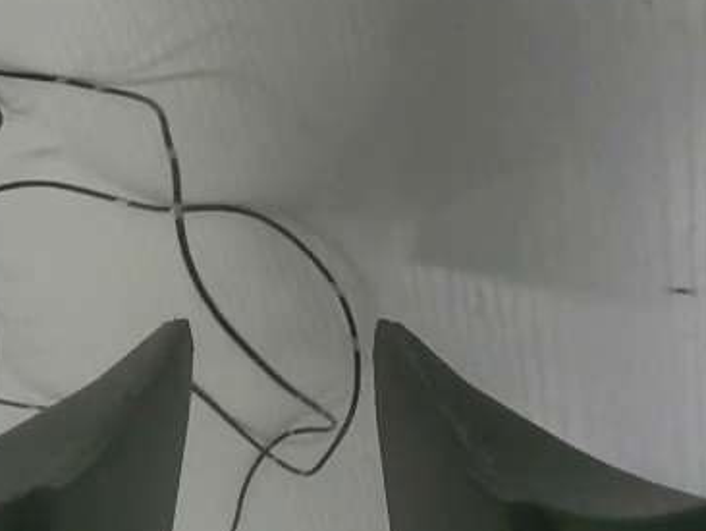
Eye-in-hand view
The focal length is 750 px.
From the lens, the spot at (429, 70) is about 14.9 cm away.
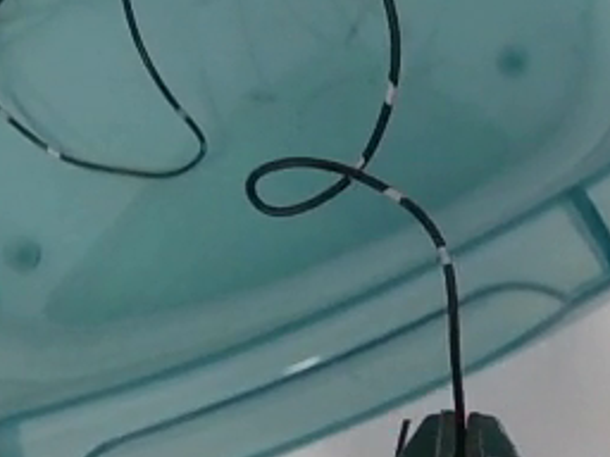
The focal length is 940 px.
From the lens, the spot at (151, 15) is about 24.6 cm away.
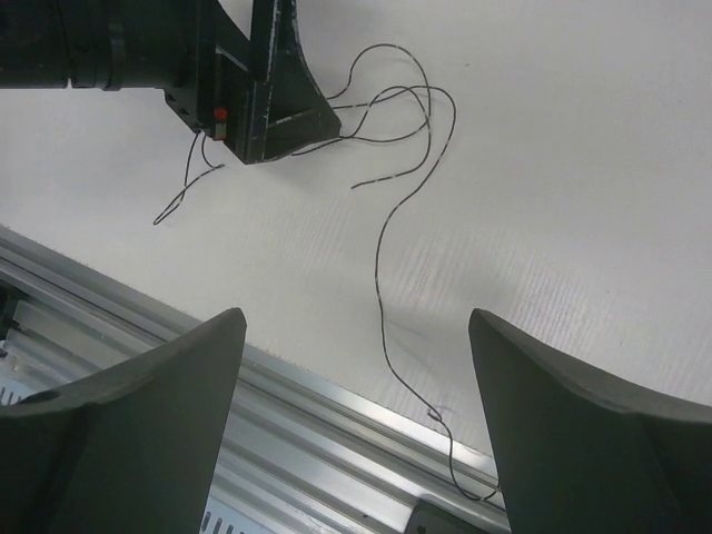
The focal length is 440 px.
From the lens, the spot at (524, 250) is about 30.3 cm away.
